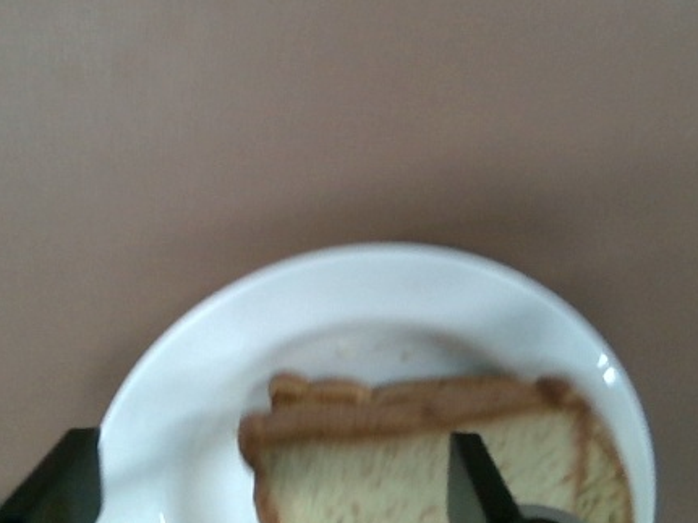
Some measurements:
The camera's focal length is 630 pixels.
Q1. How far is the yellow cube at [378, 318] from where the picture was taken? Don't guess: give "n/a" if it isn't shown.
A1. n/a

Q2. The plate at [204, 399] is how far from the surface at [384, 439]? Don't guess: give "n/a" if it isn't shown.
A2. I get 7.7 cm.

